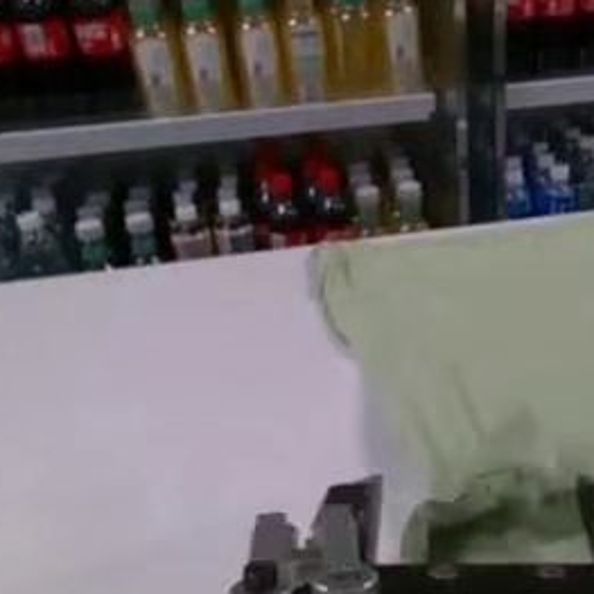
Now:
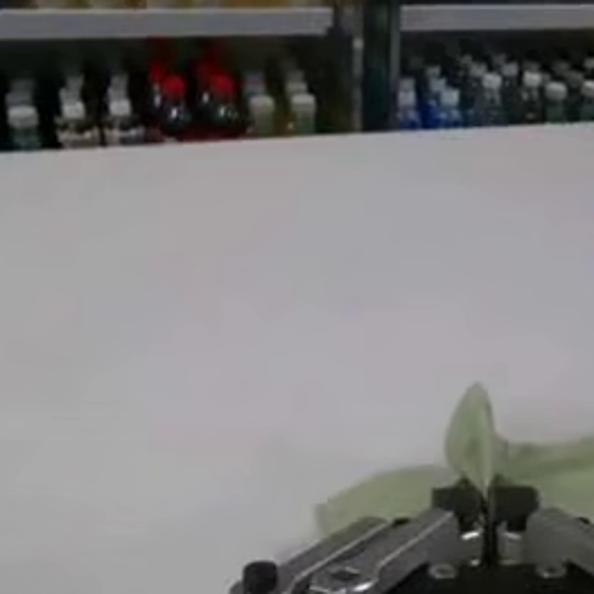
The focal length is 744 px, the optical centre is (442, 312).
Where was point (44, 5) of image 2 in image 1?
[159, 115]
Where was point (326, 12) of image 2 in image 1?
[428, 97]
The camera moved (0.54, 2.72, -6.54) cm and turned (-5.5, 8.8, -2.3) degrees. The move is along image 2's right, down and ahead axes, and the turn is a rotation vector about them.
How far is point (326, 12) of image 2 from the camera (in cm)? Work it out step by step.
Same point in image 1: (428, 97)
Lens distortion: small
Without the rotation = (428, 97) rotated by (5.5, -8.8, 2.3) degrees = (321, 11)
Shift in x = 321 - 326 = -5 px, too small to triangulate
Estimated depth ≈ 110.3 cm
